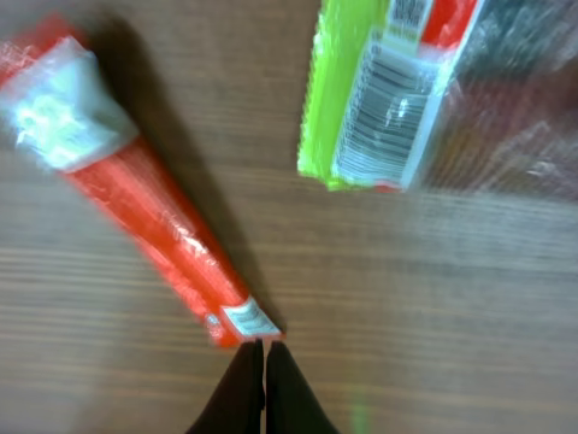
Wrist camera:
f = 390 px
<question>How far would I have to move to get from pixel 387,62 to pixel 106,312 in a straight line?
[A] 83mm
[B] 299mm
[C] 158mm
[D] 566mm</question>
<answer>C</answer>
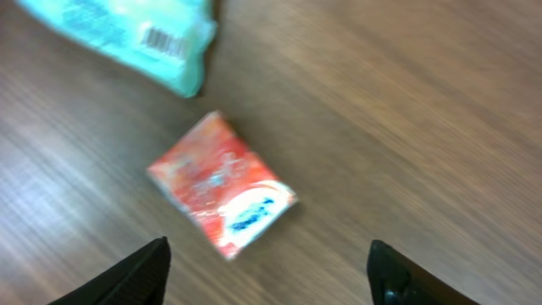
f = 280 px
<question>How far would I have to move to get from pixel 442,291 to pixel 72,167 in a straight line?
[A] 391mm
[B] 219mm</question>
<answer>B</answer>
